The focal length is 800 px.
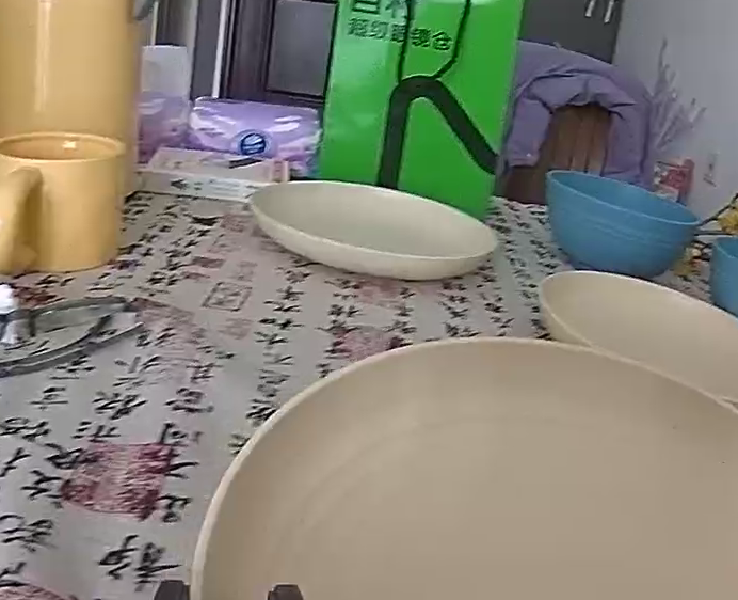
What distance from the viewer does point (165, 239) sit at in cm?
59.2

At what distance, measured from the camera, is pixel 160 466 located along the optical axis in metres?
0.318

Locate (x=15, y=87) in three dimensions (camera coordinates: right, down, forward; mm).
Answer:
(-277, -180, 585)

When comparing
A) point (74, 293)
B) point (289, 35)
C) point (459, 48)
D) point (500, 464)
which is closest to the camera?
point (500, 464)

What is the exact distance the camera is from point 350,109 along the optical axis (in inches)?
30.32

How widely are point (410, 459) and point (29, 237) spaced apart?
360 millimetres

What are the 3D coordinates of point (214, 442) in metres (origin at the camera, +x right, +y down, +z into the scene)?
(-0.068, 0.063, 0.345)

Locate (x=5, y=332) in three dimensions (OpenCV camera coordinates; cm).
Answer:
(-18.9, 1.4, 38.6)

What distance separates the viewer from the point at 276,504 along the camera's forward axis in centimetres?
18.7

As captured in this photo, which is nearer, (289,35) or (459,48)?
(459,48)

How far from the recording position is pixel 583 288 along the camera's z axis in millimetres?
590

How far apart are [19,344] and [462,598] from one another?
29.0 centimetres

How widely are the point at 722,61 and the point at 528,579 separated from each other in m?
2.361

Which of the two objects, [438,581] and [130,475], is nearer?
[438,581]

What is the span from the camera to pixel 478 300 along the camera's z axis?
1.905 ft

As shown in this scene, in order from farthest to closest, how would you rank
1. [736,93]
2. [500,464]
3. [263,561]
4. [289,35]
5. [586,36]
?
[289,35] > [586,36] > [736,93] > [500,464] > [263,561]

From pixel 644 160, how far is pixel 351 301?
104.4 centimetres

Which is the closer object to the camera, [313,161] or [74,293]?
[74,293]

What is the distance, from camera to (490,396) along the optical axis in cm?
23.7

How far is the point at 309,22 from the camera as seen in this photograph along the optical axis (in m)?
4.943

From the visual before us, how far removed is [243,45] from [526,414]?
16.788ft

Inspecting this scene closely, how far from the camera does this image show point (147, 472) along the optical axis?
12.29 inches

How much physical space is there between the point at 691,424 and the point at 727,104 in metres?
2.195
